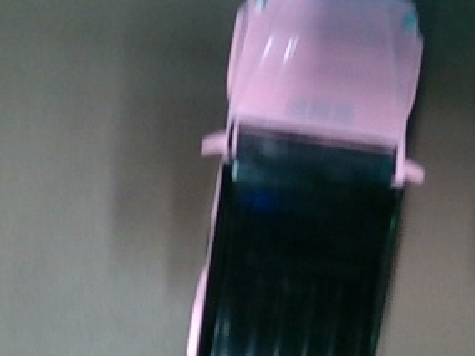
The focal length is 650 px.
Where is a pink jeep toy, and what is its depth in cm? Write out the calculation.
Position in the image: (326, 44)
Edges: (218, 195), (394, 237)
Span in the image = √((394 - 218)² + (237 - 195)²) = 181 px
Physical span ≈ 5.0 cm
Depth = focal length × physical span / span in the image = 650 × 5.0 / 181 = 18.0 cm
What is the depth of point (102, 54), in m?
0.189
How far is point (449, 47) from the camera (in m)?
0.194
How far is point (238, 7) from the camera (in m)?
0.189
